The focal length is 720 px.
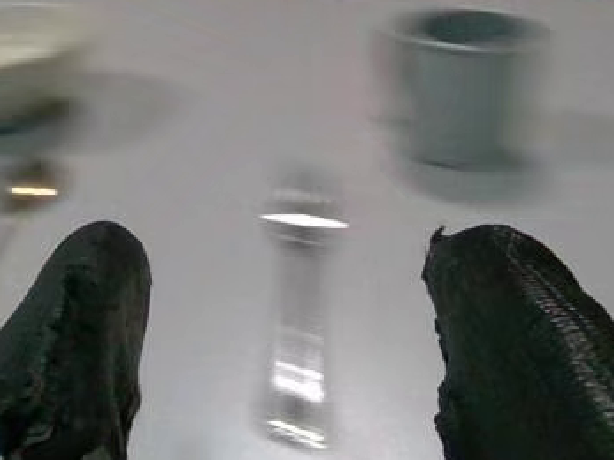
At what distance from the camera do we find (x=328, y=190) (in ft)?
1.347

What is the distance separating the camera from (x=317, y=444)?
0.885 ft

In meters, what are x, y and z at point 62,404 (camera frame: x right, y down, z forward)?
(-0.022, 0.016, 0.063)

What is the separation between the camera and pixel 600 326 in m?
0.074

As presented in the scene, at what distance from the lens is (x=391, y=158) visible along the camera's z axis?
1.446 feet

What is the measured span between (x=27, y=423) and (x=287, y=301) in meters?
0.271

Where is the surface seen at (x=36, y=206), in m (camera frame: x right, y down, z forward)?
(-0.154, -0.013, 0.395)

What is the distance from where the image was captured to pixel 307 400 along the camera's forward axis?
28.5 centimetres

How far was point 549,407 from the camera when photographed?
69 millimetres

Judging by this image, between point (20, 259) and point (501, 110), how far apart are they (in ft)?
0.921

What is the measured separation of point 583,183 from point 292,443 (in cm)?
24.4

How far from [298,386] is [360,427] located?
30 mm

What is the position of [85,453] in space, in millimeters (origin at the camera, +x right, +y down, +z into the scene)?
(-20, 20, 65)

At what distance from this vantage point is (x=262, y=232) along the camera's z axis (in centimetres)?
37.6

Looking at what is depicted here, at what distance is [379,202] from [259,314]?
0.111m

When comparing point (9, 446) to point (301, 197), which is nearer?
point (9, 446)

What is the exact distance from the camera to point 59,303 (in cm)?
7.2

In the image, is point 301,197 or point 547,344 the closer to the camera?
point 547,344

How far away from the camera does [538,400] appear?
0.070 metres

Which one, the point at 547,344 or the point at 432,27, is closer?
the point at 547,344

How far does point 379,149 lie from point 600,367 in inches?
15.19
